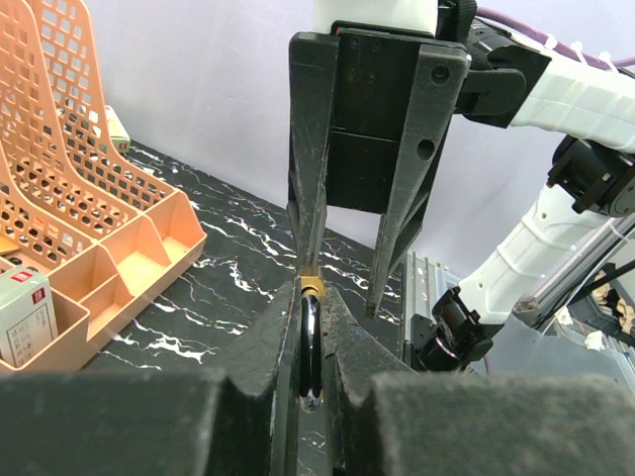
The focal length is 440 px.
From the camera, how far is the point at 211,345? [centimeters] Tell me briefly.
I'd estimate 55.9 centimetres.

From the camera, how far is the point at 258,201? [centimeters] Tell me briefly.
I'd estimate 85.2 centimetres.

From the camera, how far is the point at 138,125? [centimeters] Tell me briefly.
I'd estimate 86.4 centimetres.

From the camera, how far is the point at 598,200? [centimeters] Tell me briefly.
I'd estimate 45.4 centimetres.

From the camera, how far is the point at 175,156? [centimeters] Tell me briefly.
I'd estimate 85.9 centimetres.

